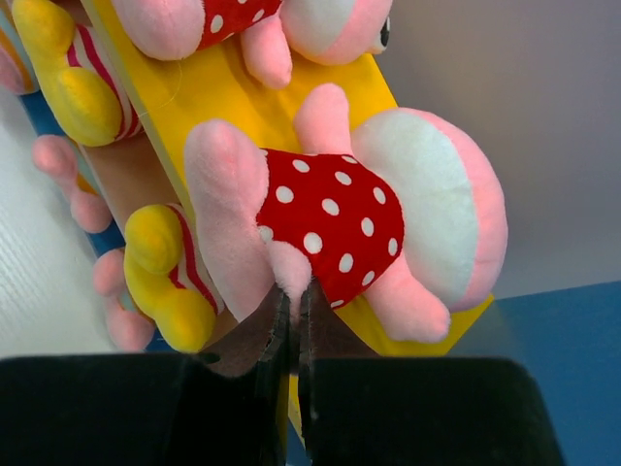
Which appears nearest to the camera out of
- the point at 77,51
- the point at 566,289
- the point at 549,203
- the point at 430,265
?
the point at 430,265

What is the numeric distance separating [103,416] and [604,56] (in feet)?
1.031

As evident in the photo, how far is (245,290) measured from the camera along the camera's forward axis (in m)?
0.145

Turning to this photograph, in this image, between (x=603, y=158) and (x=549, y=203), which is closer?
(x=603, y=158)

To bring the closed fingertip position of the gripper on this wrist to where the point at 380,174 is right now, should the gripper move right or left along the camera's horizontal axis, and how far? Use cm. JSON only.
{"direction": "right", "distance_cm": 4.0}

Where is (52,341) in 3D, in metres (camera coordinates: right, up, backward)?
(-0.250, -0.101, -0.365)

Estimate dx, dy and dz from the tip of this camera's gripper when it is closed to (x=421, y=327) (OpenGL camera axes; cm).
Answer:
(5.9, -2.6, -3.8)

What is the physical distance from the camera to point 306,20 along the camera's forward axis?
210mm

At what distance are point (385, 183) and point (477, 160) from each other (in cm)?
5.0

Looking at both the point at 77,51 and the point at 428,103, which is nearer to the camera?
the point at 77,51

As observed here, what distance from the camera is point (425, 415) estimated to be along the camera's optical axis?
0.030 metres

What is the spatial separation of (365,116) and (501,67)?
10.5cm

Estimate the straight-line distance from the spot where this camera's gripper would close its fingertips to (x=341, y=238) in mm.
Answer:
25

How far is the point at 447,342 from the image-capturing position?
0.269m

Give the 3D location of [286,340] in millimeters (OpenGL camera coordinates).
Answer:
(-6, -24, -90)

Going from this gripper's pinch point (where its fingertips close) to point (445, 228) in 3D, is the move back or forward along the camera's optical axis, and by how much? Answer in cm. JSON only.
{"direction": "forward", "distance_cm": 4.2}

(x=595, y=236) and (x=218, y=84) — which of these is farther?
(x=595, y=236)

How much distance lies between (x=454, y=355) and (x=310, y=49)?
21.7 centimetres

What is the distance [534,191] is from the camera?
0.297m

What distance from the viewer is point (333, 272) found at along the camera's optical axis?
0.491ft

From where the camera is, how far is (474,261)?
19.2cm

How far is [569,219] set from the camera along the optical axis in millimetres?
288

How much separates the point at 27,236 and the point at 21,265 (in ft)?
0.098

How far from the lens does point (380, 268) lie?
177mm

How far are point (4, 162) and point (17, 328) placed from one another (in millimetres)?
168

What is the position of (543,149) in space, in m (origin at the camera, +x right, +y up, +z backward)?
(0.171, 0.064, -0.281)

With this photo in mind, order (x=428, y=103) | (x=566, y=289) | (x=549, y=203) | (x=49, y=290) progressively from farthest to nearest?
(x=49, y=290) → (x=428, y=103) → (x=549, y=203) → (x=566, y=289)
